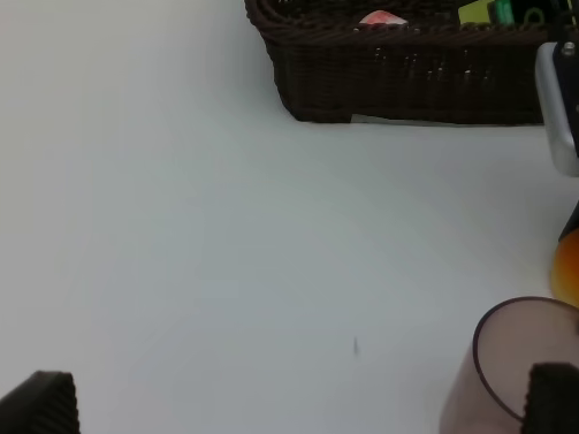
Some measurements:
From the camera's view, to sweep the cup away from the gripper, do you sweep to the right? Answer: yes
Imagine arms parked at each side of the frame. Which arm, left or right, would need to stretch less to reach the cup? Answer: right
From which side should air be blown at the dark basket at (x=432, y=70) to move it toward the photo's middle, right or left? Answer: right
